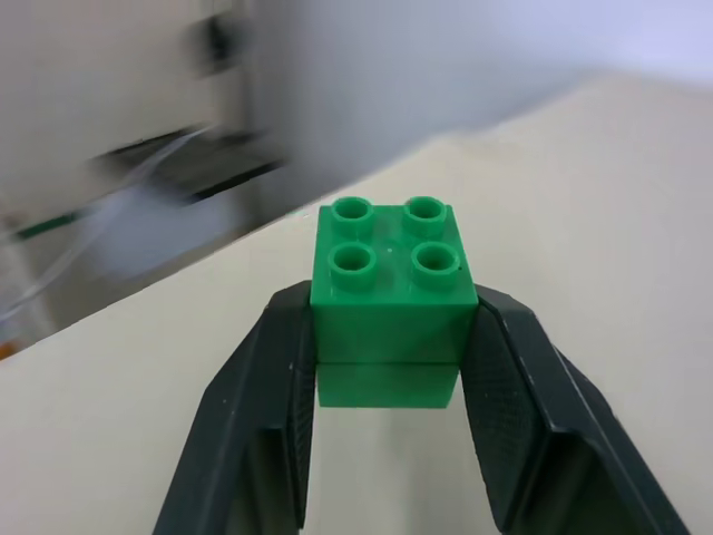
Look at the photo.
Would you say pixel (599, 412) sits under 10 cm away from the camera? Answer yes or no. Yes
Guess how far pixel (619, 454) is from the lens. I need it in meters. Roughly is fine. 0.06 m
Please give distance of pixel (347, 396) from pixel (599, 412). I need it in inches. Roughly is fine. 2 in
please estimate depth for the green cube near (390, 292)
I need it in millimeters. 83 mm
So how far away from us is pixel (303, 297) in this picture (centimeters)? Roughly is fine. 8 cm
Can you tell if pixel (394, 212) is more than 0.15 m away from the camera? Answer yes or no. No
